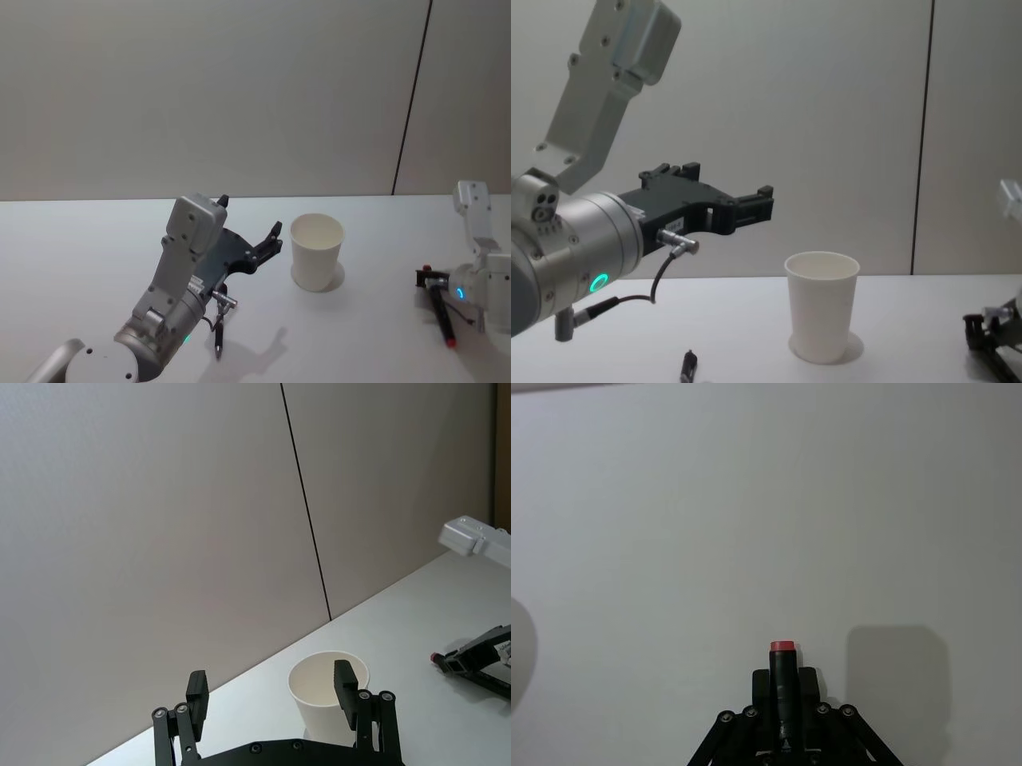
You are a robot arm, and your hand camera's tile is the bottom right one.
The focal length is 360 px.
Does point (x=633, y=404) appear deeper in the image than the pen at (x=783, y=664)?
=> yes
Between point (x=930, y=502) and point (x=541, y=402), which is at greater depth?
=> point (x=541, y=402)
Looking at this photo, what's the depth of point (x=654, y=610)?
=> 18.9 centimetres
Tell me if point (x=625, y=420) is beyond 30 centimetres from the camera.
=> no
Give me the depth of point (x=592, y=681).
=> 17.8 centimetres
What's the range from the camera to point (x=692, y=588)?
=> 19.1 centimetres
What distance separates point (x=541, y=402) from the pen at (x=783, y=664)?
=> 23.6 centimetres
